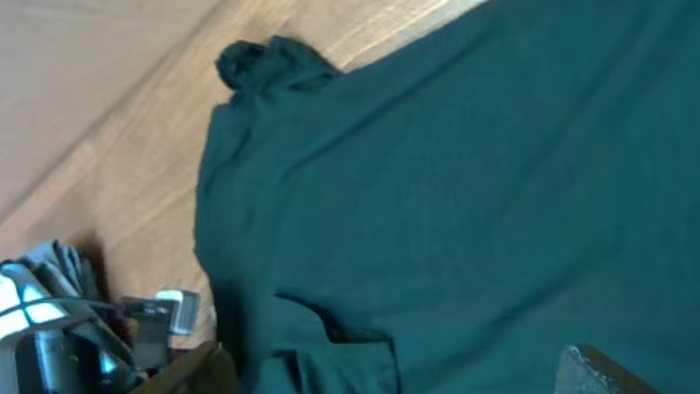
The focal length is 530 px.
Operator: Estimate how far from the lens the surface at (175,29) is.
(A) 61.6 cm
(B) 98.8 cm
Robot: (A) 61.6 cm
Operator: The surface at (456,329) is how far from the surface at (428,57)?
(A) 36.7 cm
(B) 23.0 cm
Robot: (B) 23.0 cm
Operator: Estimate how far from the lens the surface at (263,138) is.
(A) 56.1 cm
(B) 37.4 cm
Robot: (A) 56.1 cm
